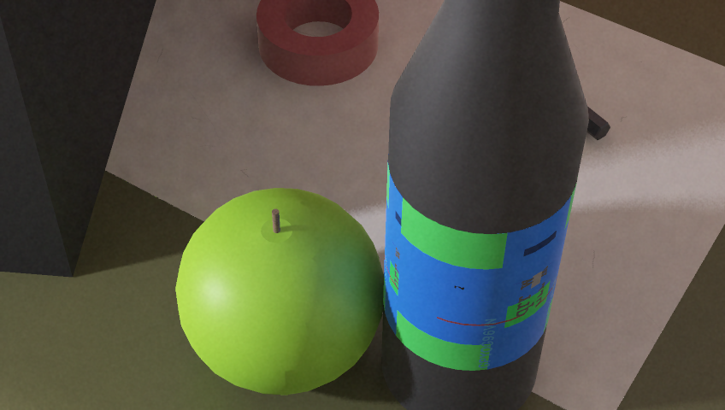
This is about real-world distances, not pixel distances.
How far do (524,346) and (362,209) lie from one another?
0.12 m

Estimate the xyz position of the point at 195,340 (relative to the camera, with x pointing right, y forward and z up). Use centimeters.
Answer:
(-5.9, 44.9, -4.8)

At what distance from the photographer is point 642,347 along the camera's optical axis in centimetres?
49.3

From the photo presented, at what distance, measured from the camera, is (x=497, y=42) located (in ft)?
1.12

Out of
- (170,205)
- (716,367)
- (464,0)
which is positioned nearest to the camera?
(464,0)

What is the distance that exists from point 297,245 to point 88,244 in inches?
4.99

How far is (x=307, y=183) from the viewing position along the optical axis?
547 millimetres

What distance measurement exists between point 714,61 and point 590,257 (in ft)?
0.46

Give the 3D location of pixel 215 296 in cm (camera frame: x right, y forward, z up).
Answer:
(-5.1, 43.5, -3.2)

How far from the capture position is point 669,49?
0.60 meters

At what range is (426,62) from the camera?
0.36 metres

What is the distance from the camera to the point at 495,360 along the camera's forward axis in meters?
0.44

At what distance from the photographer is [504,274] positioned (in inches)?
15.67

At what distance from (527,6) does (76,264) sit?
0.839ft

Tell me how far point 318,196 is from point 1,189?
11.9 centimetres

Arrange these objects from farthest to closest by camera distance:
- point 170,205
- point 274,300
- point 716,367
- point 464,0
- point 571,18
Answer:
point 571,18 → point 170,205 → point 716,367 → point 274,300 → point 464,0

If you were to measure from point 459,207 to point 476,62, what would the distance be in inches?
1.91

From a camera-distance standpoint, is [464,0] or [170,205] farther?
[170,205]

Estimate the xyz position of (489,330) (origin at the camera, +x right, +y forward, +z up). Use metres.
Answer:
(0.042, 0.421, -0.042)

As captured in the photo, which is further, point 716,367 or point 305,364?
point 716,367

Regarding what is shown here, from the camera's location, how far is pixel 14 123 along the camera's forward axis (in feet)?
1.46

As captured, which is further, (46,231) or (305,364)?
(46,231)

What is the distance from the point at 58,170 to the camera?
0.48m
